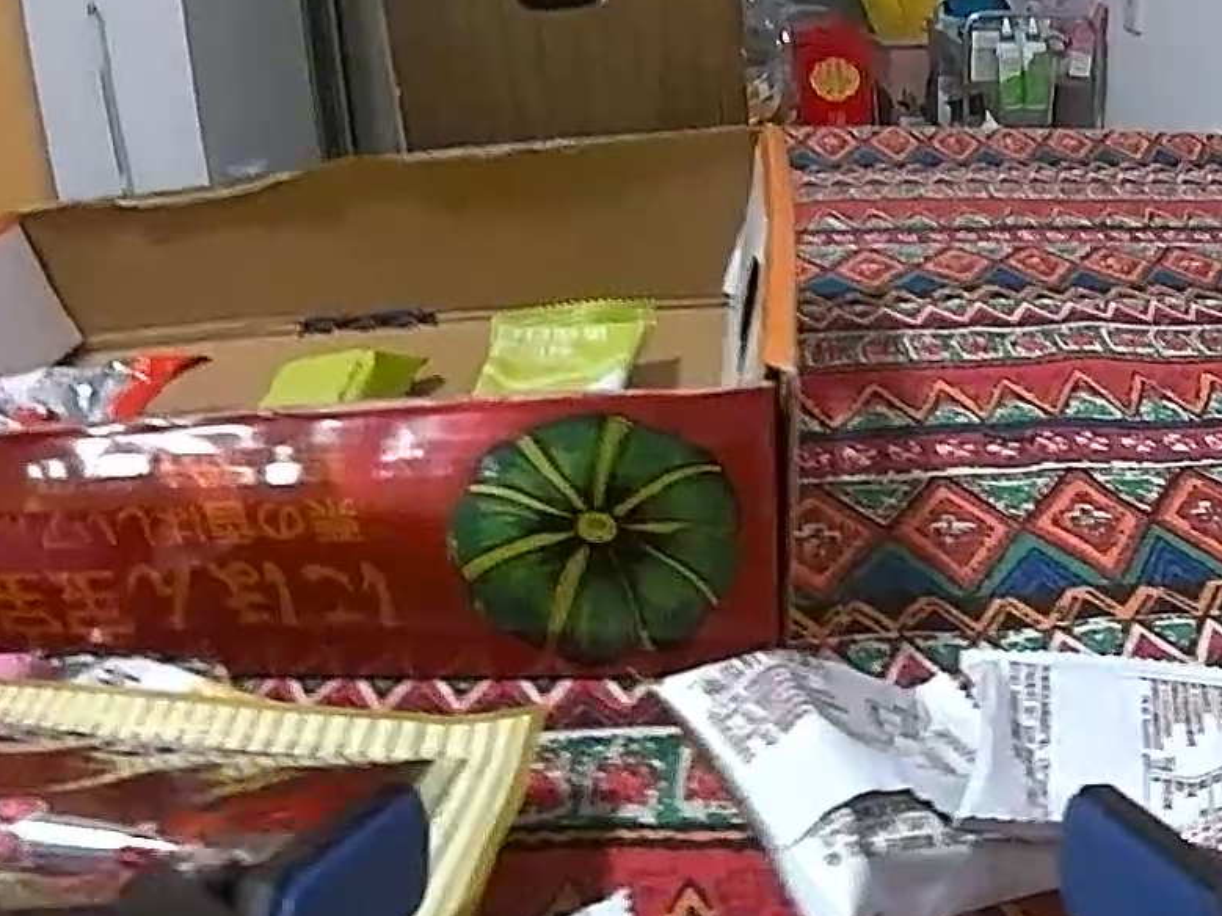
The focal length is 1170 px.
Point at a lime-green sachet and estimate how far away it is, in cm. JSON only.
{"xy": [585, 345], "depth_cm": 35.7}
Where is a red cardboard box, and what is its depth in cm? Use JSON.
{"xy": [446, 529], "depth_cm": 22.9}
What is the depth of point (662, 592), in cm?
23.8
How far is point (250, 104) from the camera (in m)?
2.800
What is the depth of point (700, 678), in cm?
19.2
